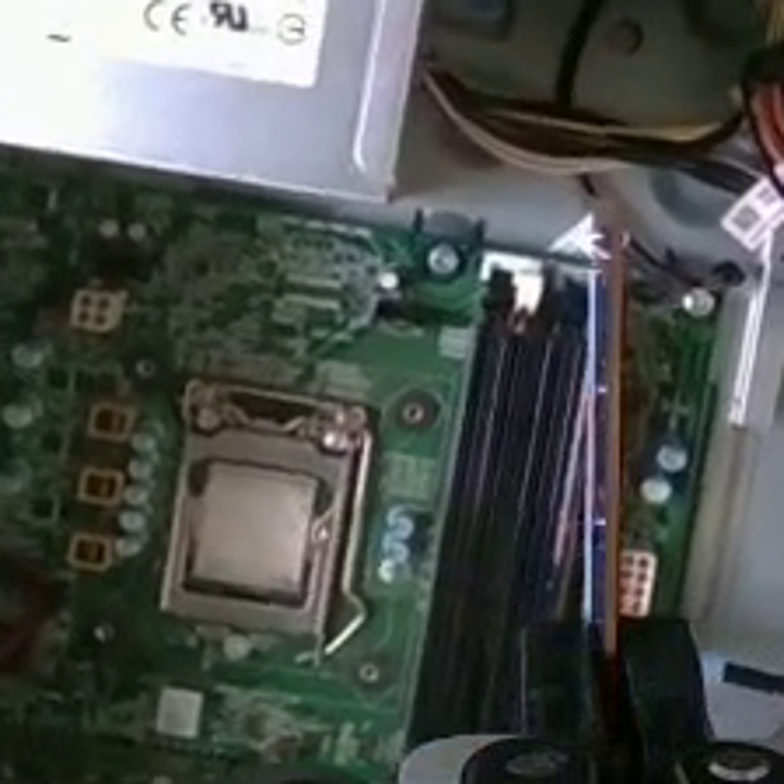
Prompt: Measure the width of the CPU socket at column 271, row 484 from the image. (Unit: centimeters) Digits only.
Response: 5.1

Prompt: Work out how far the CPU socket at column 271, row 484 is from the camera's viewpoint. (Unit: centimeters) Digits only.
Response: 38.0

